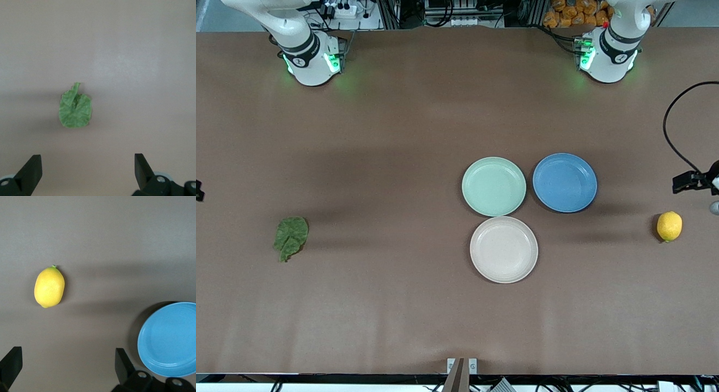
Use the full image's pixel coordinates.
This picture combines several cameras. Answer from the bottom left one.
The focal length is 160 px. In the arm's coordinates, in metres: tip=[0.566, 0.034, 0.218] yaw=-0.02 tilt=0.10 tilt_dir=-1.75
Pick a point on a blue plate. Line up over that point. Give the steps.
Blue plate: pixel (175, 339)
Where the gripper would land: (76, 303)
Offset right in the image: about 0.249 m
Offset up in the image: about -0.096 m
Image right, in the arm's axes = (cos(yaw), sin(yaw)) = (cos(-0.02), sin(-0.02)) = (1.000, -0.020)
Image up, in the arm's axes = (-sin(yaw), cos(yaw)) = (0.020, 1.000)
Move = offset right * image right + offset up * image up = 0.249 * (1.000, -0.020) + (-0.096) * (0.020, 1.000) = (0.247, -0.101) m
New position = tip + move = (0.566, 0.034) + (0.247, -0.101) = (0.813, -0.067) m
Length of the move = sqrt(0.247^2 + (-0.101)^2) = 0.267 m
Lined up before the move (within 0.02 m)? 0.267 >= 0.02, so no
